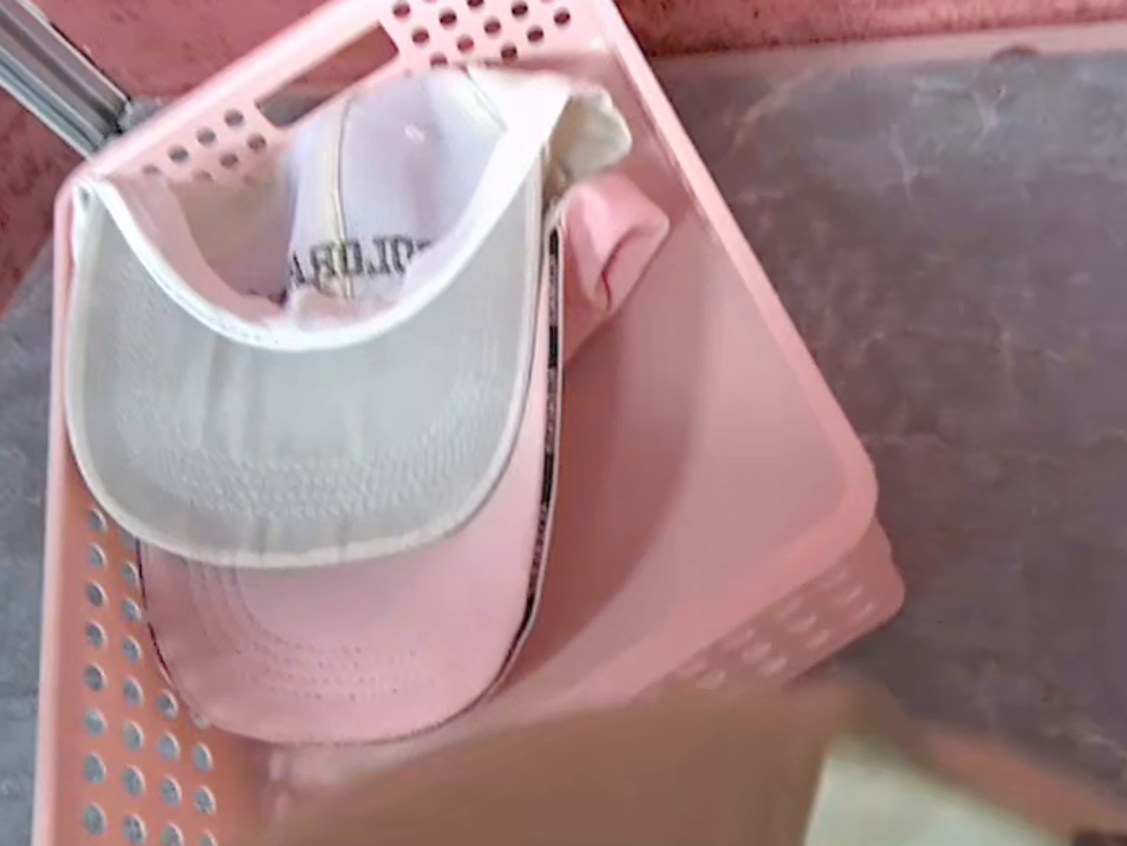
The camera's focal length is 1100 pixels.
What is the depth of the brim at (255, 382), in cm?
41.0
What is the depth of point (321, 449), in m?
0.395
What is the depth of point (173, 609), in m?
0.377
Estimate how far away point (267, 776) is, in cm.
38.7
